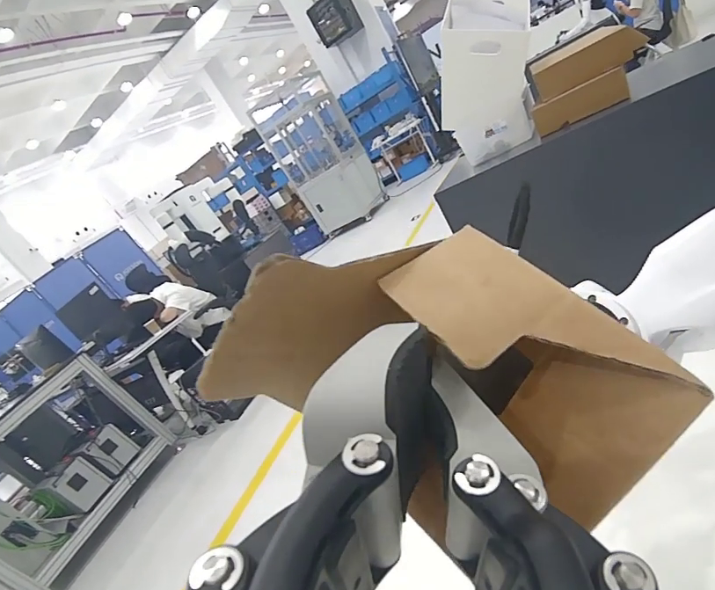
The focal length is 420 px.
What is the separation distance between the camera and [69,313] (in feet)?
9.89

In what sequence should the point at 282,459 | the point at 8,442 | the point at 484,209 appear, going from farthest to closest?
the point at 8,442 → the point at 282,459 → the point at 484,209

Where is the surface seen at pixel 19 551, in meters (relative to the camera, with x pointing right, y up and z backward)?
(-1.864, -1.381, -2.252)

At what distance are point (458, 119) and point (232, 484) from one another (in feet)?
6.81

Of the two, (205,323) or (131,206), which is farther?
(131,206)

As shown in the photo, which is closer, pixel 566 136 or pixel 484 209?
pixel 566 136

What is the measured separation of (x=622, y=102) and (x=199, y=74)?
339.61 inches

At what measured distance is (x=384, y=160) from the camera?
7.25 meters

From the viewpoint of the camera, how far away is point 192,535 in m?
2.06

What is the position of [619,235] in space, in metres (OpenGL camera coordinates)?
(0.640, 0.155, -0.980)

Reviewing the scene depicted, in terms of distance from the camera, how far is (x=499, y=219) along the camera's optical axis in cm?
108.8

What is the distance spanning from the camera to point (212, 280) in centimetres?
375.4

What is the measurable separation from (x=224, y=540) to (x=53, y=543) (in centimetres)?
125.7

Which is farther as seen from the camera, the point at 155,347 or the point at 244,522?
the point at 155,347

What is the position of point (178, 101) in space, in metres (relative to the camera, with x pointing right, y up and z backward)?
(-3.090, 3.326, -8.260)

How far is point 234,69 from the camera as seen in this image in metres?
8.25

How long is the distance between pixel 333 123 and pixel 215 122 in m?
2.97

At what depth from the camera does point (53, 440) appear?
3112 millimetres

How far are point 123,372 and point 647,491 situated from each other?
3.45 meters

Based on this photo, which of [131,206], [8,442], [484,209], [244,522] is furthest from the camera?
[131,206]

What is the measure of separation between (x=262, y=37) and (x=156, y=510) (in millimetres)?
8096

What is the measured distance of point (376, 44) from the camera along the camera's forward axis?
21.579 ft

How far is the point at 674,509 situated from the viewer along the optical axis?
35.8 centimetres
